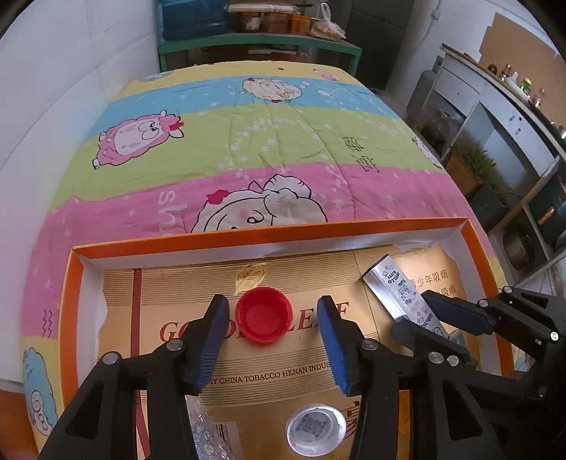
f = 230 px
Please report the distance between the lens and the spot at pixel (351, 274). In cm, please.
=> The distance between the lens and the spot at pixel (351, 274) is 14.4cm.
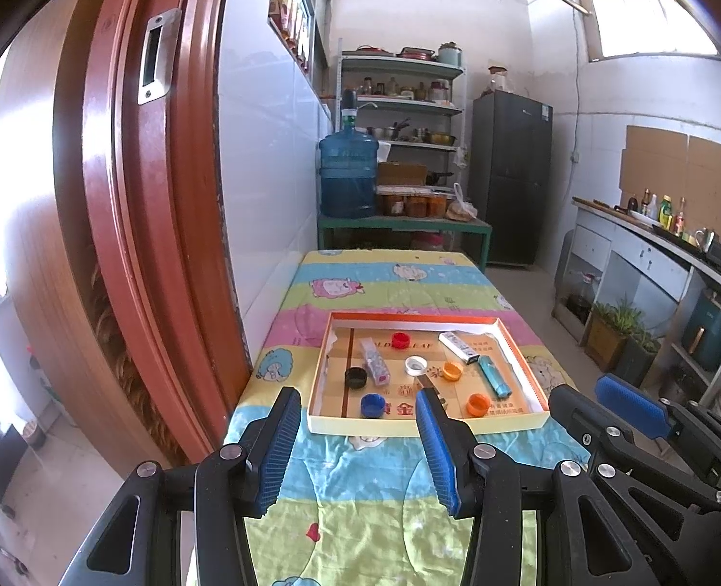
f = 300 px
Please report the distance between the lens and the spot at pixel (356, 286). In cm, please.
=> The distance between the lens and the spot at pixel (356, 286) is 67.4cm.
